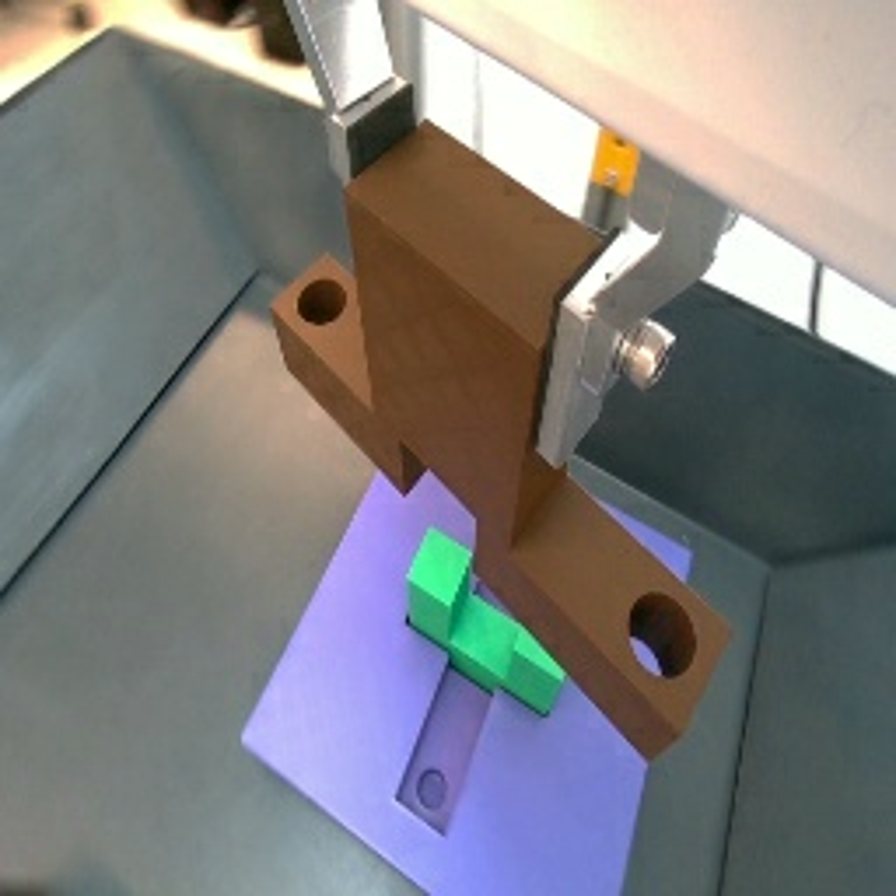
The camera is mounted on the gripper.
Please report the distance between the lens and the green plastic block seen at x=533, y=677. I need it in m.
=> 0.317
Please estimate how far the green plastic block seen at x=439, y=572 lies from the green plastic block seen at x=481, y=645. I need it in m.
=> 0.055
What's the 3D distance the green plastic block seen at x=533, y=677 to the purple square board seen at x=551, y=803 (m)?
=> 0.061
